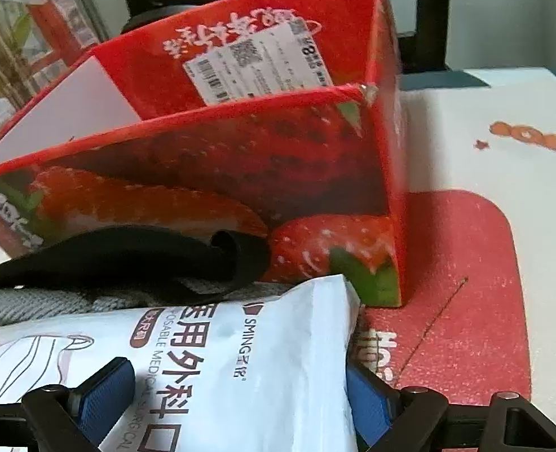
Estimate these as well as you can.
Operator: Is the distance from the camera to pixel (520, 144) smaller than the distance from the camera to pixel (93, 245)?
Robot: No.
Operator: Compute the norm of the vector from pixel (409, 432) to pixel (511, 405).
Robot: Roughly 3.0 centimeters.
Operator: How much further from the camera does pixel (411, 175) appear to be than pixel (511, 405)?
Robot: Approximately 20.3 centimeters.
Operator: Distance of pixel (494, 145) relative to pixel (93, 245)?
Robot: About 27.9 centimeters, straight-line.
Operator: what depth is pixel (409, 432) at
Robot: 7.8 centimeters, roughly.
Operator: Camera distance of pixel (537, 443)?
Robot: That's 7.3 centimeters.
Operator: Camera distance of pixel (494, 145)?
Robot: About 28.3 centimeters from the camera.
